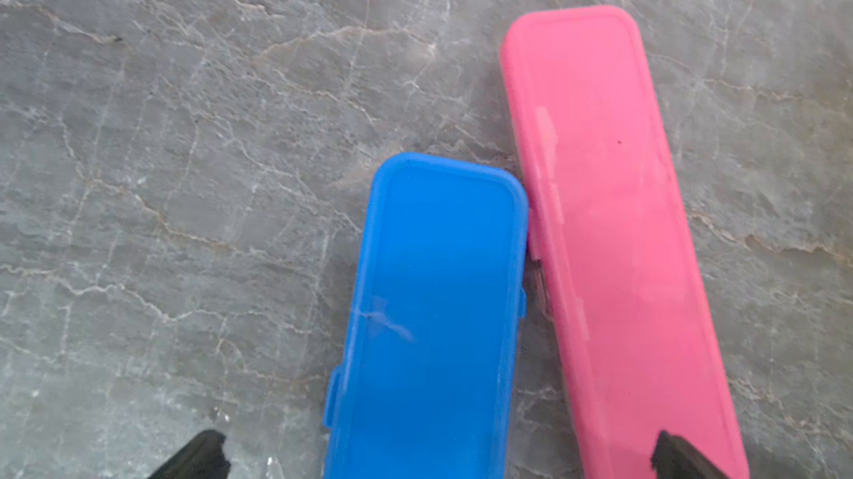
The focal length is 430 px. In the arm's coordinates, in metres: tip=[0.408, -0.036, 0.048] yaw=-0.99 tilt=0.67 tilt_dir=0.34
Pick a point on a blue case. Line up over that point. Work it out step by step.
Blue case: pixel (410, 350)
Spot straight below the gripper: (432, 437)
Offset right in the picture ≈ -0.006 m
Offset up in the picture ≈ 0.020 m
Picture right, in the arm's axes = (cos(yaw), sin(yaw)) = (cos(-0.99), sin(-0.99)) = (0.549, -0.836)
Picture up, in the arm's axes = (-sin(yaw), cos(yaw)) = (0.836, 0.549)
Move = offset right · picture right + offset up · picture up = -0.006 · (0.549, -0.836) + 0.020 · (0.836, 0.549) = (0.013, 0.016) m
Goal = tip + move = (0.408, -0.036) + (0.013, 0.016) = (0.421, -0.020) m
Distance to move = √(0.013² + 0.016²) = 0.021 m
Lined up before moving (within 0.02 m)? 0.021 ≥ 0.02, so no
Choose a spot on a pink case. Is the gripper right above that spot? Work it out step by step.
Pink case: pixel (646, 381)
Spot straight below the gripper: (432, 437)
Offset right in the picture ≈ 0.066 m
Offset up in the picture ≈ 0.008 m
Picture right, in the arm's axes = (cos(yaw), sin(yaw)) = (cos(-0.99), sin(-0.99)) = (0.549, -0.836)
Picture up, in the arm's axes = (-sin(yaw), cos(yaw)) = (0.836, 0.549)
Move = offset right · picture right + offset up · picture up = 0.066 · (0.549, -0.836) + 0.008 · (0.836, 0.549) = (0.043, -0.051) m
Goal = tip + move = (0.408, -0.036) + (0.043, -0.051) = (0.451, -0.087) m
Distance to move = √(0.043² + (-0.051)²) = 0.067 m
Lined up (within 0.02 m)? 0.067 ≥ 0.02, so no
